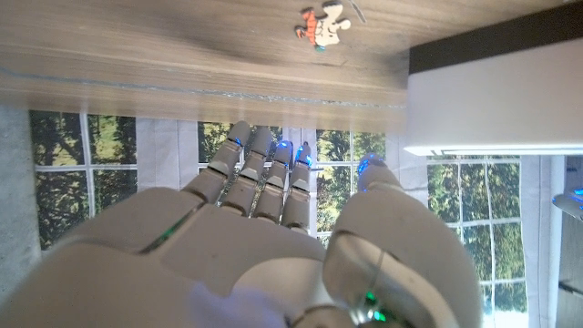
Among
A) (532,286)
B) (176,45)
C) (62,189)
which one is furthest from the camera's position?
(532,286)

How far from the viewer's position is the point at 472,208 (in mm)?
707

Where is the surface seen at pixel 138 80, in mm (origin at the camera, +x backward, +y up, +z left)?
(-273, 112, 209)

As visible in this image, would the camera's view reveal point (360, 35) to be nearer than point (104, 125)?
Yes

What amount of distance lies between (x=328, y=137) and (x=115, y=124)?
1.867 ft

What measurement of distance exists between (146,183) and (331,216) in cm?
51.9

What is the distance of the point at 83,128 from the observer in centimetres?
51.2

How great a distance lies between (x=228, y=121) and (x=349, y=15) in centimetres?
45.4

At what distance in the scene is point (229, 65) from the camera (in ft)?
0.727

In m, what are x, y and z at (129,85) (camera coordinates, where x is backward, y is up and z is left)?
(-0.291, 0.113, 0.236)

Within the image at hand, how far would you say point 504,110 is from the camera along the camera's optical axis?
141 mm

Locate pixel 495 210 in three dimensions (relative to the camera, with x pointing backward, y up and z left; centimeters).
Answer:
(-72.5, -13.1, -71.2)

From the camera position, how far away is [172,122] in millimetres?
539

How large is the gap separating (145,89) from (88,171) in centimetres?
38.6

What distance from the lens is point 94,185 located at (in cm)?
52.5

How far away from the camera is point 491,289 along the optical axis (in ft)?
2.359

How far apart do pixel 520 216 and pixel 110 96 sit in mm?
1227

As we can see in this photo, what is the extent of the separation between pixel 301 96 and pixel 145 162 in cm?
46.8

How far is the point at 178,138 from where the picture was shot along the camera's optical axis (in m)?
0.545

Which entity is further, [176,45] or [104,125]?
[104,125]

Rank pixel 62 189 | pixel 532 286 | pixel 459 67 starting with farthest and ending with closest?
pixel 532 286, pixel 62 189, pixel 459 67

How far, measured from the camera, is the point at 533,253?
2.441 ft
